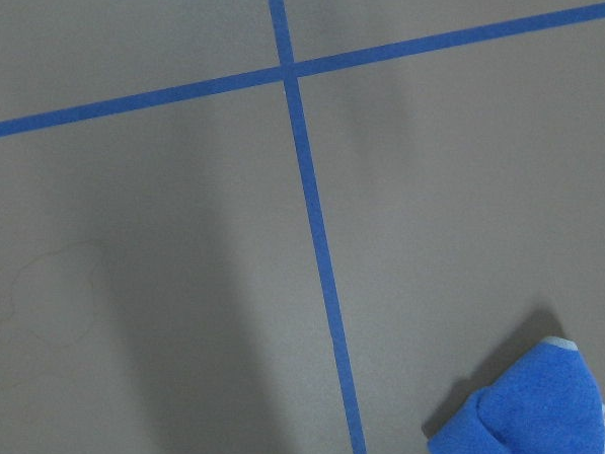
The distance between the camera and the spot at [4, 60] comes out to 32.4 cm.
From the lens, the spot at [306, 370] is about 34.5 cm away.
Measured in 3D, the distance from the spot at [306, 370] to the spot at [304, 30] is 24.1 cm.
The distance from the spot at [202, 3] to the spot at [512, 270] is 28.7 cm.
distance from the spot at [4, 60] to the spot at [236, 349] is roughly 26.0 cm
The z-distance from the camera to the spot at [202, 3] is 31.9 cm.
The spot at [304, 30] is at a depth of 32.1 cm.
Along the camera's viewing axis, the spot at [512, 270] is 33.7 cm out.
